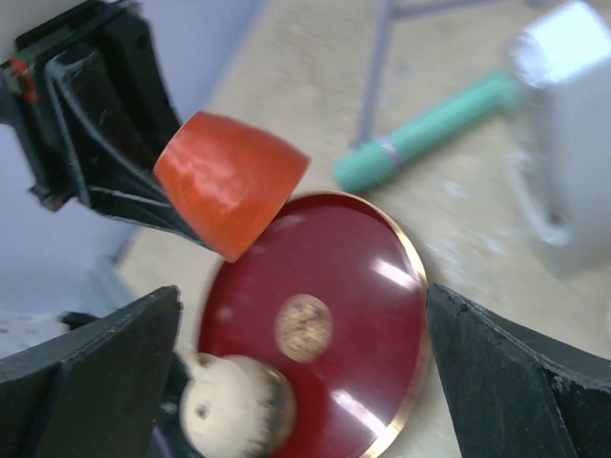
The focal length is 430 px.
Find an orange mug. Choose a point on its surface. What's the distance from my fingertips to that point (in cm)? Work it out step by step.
Where the fingertips would meet: pixel (298, 317), depth ≈ 14.8 cm
Orange mug: pixel (230, 169), depth ≈ 18.5 cm
Forward = object depth − fingertip depth = 18.5 − 14.8 = 3.7 cm
Right of the fingertips ≈ -3.0 cm
Down from the fingertips ≈ -5.7 cm
Distance = √(forward² + right² + down²) = √(3.7² + (-3.0)² + (-5.7)²) = 7.4 cm
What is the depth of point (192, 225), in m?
0.201
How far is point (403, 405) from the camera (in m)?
0.361
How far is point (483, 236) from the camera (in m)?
0.385
